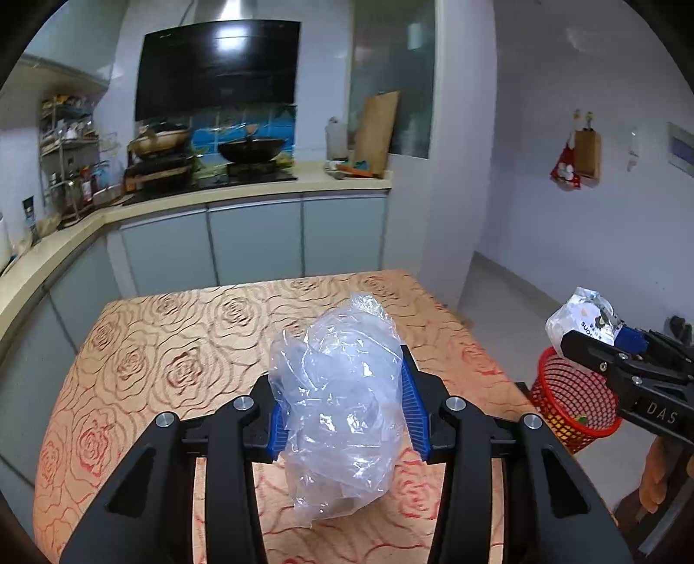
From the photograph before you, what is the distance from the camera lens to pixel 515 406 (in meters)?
0.265

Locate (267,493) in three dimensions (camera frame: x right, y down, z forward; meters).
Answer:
(-0.071, 0.184, 0.179)

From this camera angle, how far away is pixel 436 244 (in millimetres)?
998

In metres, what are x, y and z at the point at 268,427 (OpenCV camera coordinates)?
(-0.023, 0.041, 0.069)

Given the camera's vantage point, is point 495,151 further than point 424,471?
Yes

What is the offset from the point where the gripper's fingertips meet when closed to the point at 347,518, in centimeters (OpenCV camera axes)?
(0.1, 15.9, 3.3)

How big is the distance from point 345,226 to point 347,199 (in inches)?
4.58

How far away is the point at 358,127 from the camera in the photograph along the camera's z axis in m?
1.243

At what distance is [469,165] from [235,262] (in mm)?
984

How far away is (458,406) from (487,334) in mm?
1601

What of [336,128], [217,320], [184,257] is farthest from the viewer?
[336,128]

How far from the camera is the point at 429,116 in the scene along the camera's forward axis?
30.42 inches

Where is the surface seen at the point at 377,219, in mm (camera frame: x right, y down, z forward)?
(137, -303, 1152)

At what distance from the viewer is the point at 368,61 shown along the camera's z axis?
3.360 ft

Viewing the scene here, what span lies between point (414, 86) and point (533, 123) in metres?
1.440

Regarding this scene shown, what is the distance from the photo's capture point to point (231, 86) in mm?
953

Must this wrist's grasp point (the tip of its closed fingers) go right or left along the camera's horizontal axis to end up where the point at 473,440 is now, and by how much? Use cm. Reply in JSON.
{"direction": "right", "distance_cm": 3.4}

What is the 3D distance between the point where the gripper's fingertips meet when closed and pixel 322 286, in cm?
36.6

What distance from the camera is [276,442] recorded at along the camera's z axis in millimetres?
67

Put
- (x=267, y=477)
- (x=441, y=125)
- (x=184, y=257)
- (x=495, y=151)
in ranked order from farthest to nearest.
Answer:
(x=495, y=151)
(x=184, y=257)
(x=441, y=125)
(x=267, y=477)

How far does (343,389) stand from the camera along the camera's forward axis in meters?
0.092

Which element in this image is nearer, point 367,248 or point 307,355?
point 307,355

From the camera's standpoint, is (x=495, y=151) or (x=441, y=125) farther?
(x=495, y=151)

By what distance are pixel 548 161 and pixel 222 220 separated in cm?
216.7

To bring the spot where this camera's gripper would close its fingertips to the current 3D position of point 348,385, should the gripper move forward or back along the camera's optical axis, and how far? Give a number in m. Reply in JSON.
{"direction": "back", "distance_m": 0.037}

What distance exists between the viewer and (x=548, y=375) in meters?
0.387

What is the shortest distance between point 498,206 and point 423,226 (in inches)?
61.32
